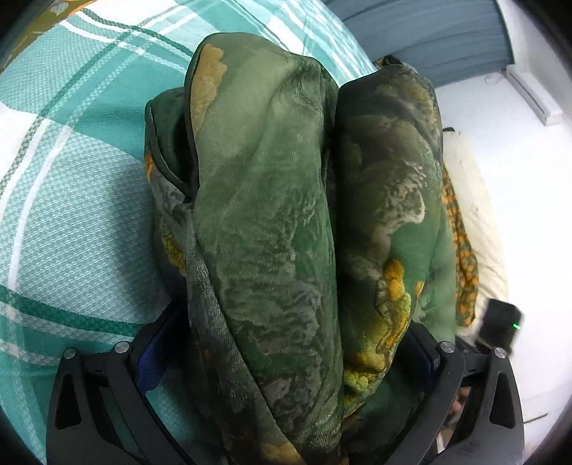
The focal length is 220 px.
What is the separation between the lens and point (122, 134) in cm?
6.5

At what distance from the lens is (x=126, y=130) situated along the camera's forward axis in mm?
66

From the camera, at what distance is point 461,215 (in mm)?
1186

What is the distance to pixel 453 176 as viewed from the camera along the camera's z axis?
132.5 cm

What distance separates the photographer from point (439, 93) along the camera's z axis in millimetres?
1763

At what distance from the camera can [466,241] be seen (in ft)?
3.637
